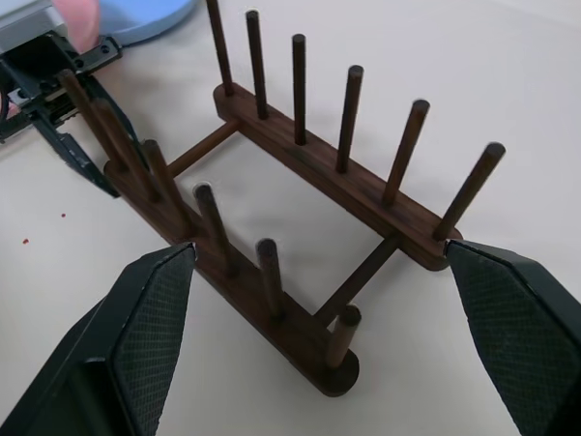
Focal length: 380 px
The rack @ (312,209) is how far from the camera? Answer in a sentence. It's 0.248m away.
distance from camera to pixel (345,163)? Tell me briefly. Looks like 0.234m.
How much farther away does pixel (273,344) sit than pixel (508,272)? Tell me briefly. About 0.113m.
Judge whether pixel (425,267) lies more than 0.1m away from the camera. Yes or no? yes
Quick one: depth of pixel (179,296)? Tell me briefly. Maybe 0.091m.
